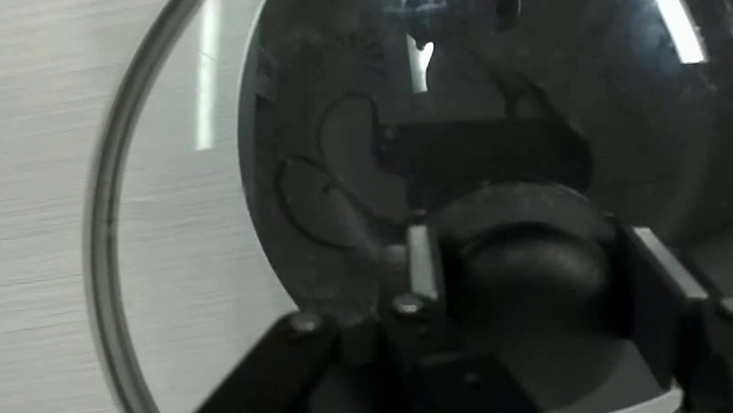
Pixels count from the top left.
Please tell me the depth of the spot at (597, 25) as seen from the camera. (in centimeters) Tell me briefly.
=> Roughly 19.3 cm from the viewpoint.
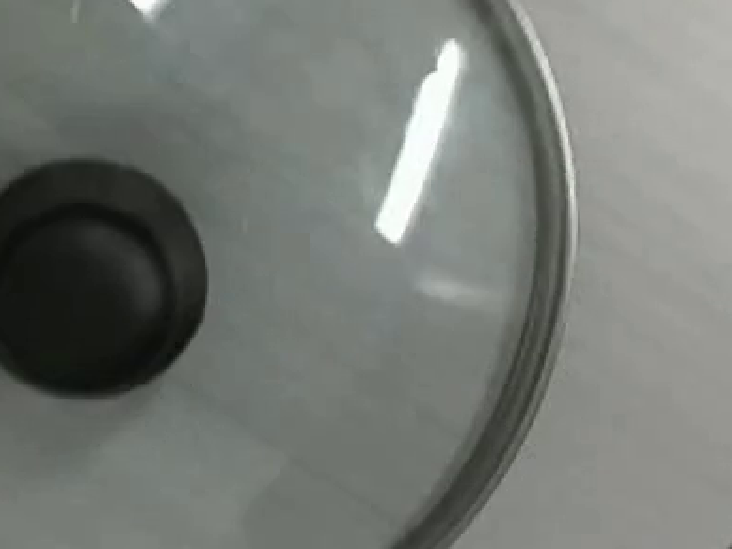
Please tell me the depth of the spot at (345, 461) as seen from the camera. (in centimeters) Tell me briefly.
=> Roughly 38.8 cm from the viewpoint.
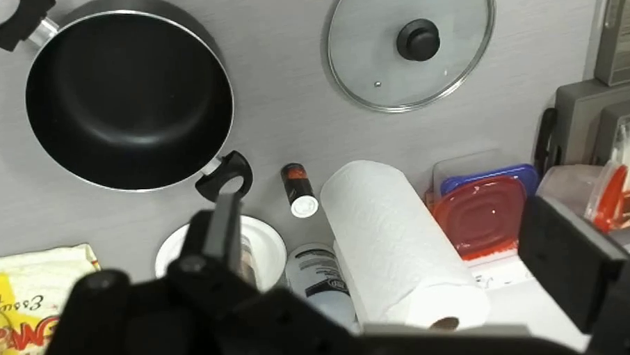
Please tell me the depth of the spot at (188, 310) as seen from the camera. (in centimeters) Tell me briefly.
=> Roughly 11.0 cm from the viewpoint.
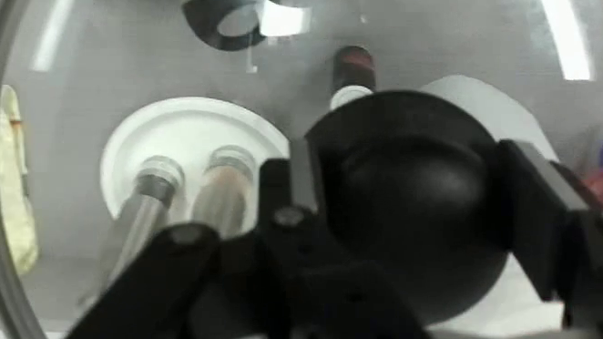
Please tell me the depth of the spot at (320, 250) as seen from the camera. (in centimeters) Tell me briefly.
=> Roughly 11.7 cm from the viewpoint.
